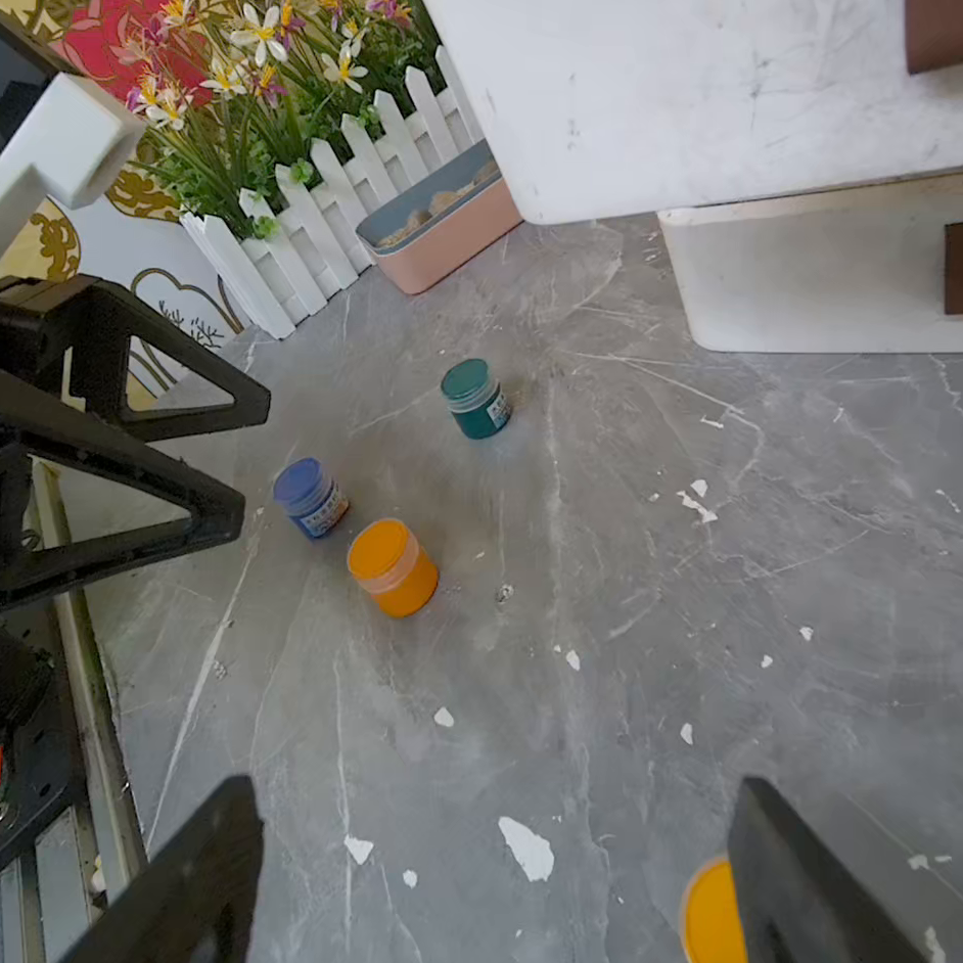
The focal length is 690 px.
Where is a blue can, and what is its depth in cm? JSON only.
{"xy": [308, 494], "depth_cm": 38.7}
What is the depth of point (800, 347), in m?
0.353
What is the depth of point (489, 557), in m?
0.339
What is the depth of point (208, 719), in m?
0.336
